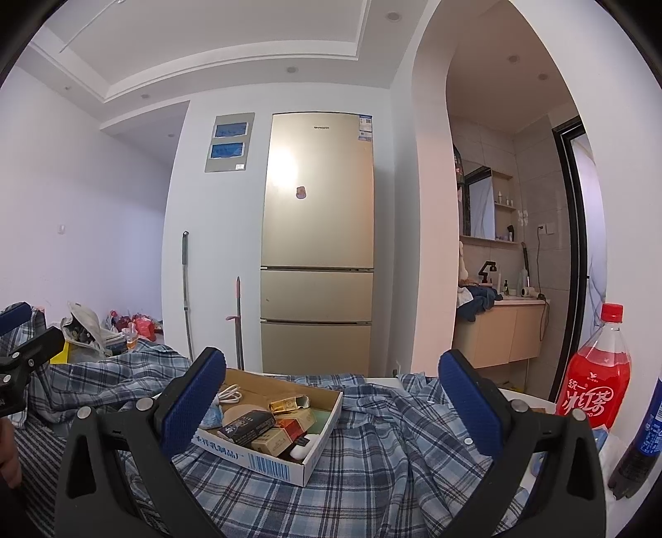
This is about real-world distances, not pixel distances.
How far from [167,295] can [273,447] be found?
1816mm

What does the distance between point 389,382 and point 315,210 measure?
2.795ft

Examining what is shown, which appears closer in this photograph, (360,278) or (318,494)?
(318,494)

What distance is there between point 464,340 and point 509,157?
5.625ft

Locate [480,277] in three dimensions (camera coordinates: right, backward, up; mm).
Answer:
(1129, -1670, -11)

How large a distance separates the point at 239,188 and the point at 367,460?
5.741 ft

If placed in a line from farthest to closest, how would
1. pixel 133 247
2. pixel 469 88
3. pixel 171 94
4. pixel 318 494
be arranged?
pixel 133 247 → pixel 171 94 → pixel 469 88 → pixel 318 494

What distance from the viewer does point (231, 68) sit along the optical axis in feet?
4.448

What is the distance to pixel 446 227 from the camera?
1.246m

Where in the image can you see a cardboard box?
[286,459]

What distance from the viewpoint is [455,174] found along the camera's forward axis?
4.058ft

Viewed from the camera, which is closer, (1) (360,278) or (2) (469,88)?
(1) (360,278)

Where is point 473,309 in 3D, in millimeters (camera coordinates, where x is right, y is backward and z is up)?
(783, -1228, -180)

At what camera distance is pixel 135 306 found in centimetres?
261.3

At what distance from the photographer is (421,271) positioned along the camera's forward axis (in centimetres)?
125.1

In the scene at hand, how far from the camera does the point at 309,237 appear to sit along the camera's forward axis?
1.148 metres

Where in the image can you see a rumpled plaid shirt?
[372,468]

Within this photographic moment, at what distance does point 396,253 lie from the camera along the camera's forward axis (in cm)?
163.4

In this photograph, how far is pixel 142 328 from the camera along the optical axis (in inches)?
91.97
